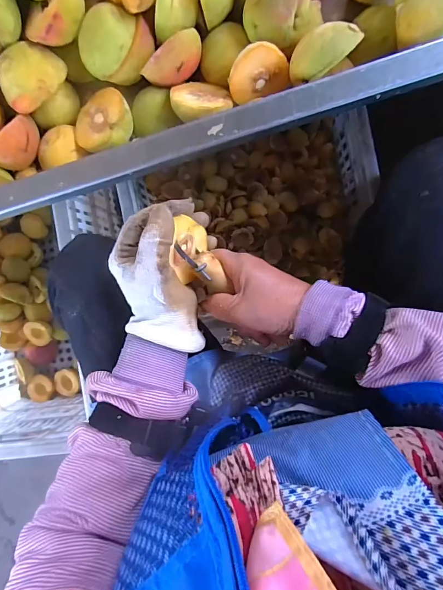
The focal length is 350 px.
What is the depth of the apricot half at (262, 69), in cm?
32.2
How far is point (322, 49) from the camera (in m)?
0.280
